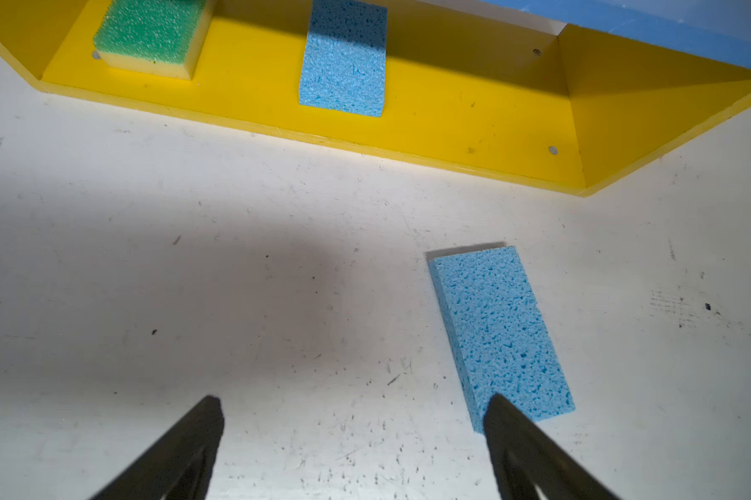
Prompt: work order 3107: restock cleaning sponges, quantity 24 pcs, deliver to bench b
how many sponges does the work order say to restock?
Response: 24 pcs

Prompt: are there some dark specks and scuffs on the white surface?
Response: yes, the white surface has dark specks and scuff marks on it.

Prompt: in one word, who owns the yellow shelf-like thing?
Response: unknown

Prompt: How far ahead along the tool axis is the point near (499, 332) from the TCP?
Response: The point near (499, 332): 10.1 cm.

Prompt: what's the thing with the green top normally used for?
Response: it's a sponge, normally used for scrubbing and wiping things like dishes.

